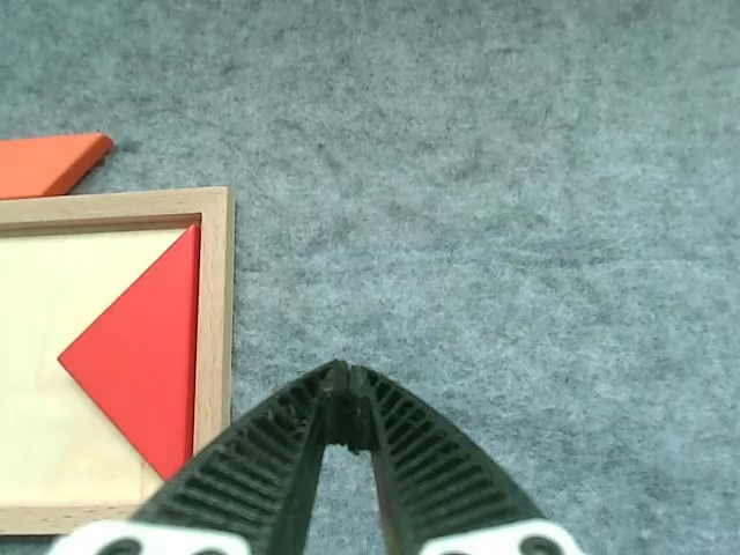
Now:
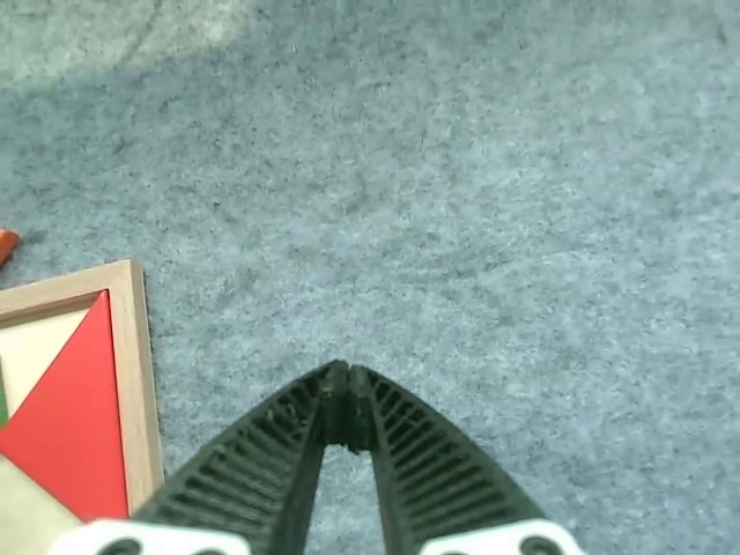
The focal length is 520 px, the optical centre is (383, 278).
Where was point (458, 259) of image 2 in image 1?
[564, 247]
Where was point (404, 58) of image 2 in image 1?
[539, 27]
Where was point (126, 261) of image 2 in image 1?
[222, 188]
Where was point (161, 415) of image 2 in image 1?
[236, 350]
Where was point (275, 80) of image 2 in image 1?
[400, 27]
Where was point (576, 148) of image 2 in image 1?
[706, 154]
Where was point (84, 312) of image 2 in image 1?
[174, 233]
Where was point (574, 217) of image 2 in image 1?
[692, 226]
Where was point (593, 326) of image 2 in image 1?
[696, 341]
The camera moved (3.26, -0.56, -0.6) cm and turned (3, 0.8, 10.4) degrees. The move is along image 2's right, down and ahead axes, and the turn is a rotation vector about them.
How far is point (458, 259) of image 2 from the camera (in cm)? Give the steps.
Same point in image 1: (564, 247)
Lens distortion: small
With the camera's turn undone = (564, 247) rotated by (-3, -0.8, -10.4) degrees = (549, 243)
Shift in x = 549 - 458 = 91 px
Pixels from centre = 549 - 383 = 166 px
Depth = (focal length * move right - pixels from centre * move ahead) / shift = (520 * 3.26 - 166 * (-0.6)) / 91 = (1695.2 - (-99.6)) / 91 = 1794.8 / 91 = 19.7 cm
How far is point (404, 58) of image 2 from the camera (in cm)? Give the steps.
Same point in image 1: (539, 27)
Lens distortion: small
With the camera's turn undone = (539, 27) rotated by (-3, -0.8, -10.4) degrees = (483, 38)
Shift in x = 483 - 404 = 79 px
Pixels from centre = 483 - 383 = 100 px
Depth = (focal length * move right - pixels from centre * move ahead) / shift = (520 * 3.26 - 100 * (-0.6)) / 79 = (1695.2 - (-60)) / 79 = 1755.2 / 79 = 22.2 cm
